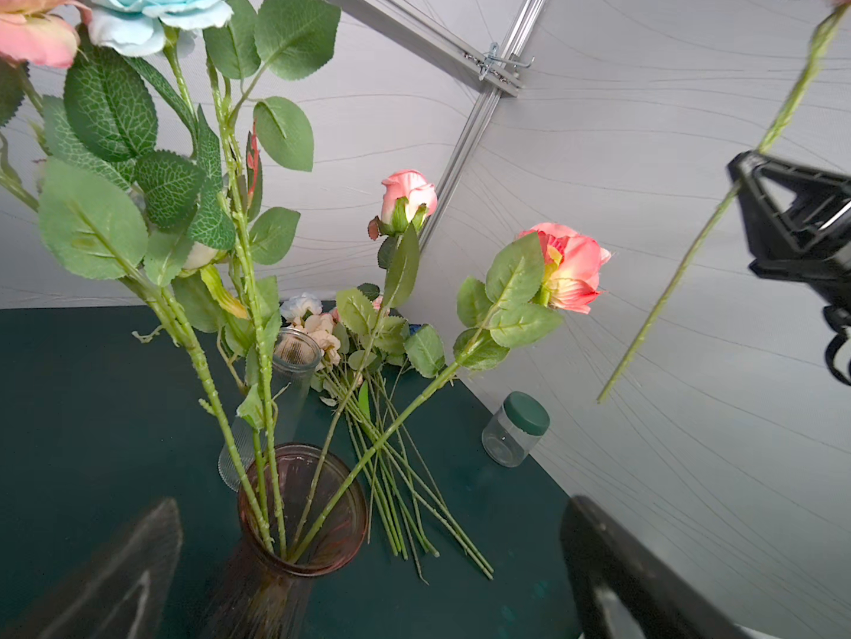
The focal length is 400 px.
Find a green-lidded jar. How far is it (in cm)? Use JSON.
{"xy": [518, 424], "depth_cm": 69.8}
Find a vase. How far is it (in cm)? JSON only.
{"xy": [258, 602], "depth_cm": 30.0}
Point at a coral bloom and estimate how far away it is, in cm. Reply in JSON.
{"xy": [573, 254], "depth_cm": 30.7}
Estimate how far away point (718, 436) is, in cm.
62.3
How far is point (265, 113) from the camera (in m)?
0.214
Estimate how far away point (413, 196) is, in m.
0.358
